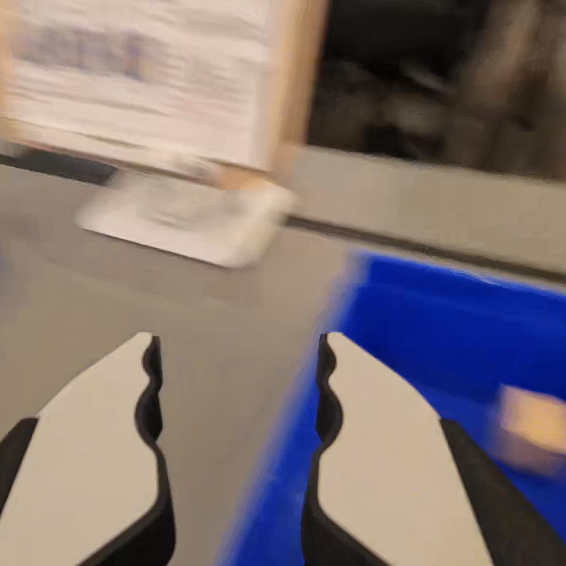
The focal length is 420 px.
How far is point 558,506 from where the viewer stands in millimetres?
290

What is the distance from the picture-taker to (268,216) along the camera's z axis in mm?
546

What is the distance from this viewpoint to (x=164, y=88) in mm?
388

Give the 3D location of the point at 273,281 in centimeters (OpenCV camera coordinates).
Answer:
(-1.3, 0.3, 46.9)

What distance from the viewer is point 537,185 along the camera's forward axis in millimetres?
583

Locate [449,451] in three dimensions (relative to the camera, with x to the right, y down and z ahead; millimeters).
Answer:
(33, 34, 82)

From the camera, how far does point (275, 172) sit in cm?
37.6

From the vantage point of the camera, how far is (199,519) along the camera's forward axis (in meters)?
0.280

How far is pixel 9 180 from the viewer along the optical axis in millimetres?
633

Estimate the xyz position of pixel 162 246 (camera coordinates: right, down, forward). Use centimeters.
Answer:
(-14.8, -3.9, 50.9)

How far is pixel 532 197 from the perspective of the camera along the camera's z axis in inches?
22.32

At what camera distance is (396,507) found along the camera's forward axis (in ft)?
0.222
